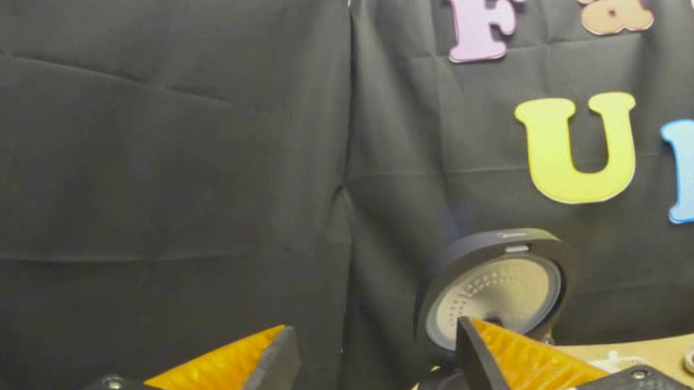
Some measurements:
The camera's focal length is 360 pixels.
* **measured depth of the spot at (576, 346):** 66.0 cm
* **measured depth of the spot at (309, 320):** 97.7 cm
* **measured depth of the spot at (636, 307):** 66.2 cm
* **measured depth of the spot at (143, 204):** 65.3 cm
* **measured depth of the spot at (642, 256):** 67.3 cm
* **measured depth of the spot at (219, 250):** 78.9 cm
